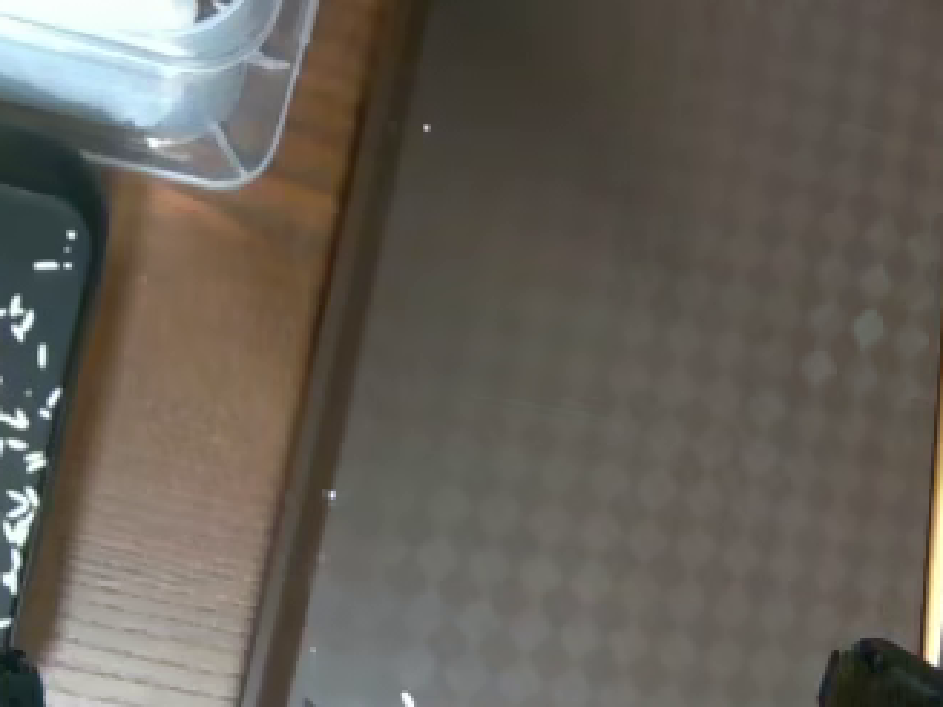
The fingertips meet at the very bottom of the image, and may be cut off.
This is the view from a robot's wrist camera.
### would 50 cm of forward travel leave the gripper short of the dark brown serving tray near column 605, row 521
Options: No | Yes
No

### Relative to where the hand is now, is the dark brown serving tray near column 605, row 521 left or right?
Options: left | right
right

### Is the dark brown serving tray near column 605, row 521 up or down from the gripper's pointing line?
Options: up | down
down

